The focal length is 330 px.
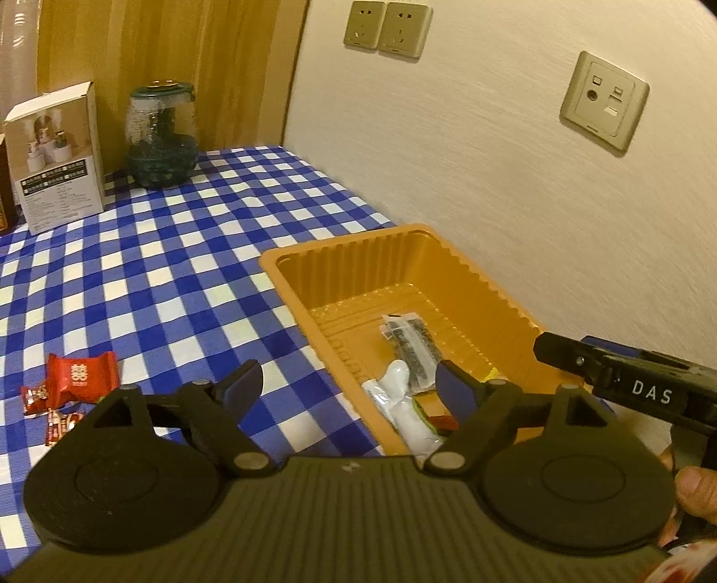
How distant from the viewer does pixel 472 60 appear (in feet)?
1.07

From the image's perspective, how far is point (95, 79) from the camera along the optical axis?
342 mm

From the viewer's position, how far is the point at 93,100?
33.5 centimetres

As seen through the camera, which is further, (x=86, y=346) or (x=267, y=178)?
(x=267, y=178)

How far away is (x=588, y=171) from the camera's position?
0.27 m

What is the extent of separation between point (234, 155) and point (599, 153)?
1.976ft

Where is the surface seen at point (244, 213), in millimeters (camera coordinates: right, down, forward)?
(-146, -96, 443)

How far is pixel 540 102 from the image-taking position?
28.5 cm

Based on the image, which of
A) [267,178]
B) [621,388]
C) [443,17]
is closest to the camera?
[621,388]

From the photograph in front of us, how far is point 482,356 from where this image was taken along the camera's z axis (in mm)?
331

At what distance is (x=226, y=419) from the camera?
0.250 ft

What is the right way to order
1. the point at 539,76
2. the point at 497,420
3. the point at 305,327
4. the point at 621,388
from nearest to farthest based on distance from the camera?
1. the point at 497,420
2. the point at 621,388
3. the point at 305,327
4. the point at 539,76

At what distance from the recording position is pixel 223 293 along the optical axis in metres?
0.33

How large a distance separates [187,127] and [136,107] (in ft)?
0.30

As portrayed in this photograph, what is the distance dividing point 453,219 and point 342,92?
296mm

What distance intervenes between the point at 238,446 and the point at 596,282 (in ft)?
1.24

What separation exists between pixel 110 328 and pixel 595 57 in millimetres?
553

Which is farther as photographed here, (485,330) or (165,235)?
(165,235)

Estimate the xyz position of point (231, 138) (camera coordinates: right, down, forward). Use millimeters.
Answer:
(-236, -288, 596)

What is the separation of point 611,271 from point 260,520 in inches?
15.10

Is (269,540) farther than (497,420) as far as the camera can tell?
No

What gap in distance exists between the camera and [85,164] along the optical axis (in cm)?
32.7

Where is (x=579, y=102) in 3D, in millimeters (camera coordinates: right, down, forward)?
(237, -185, 247)
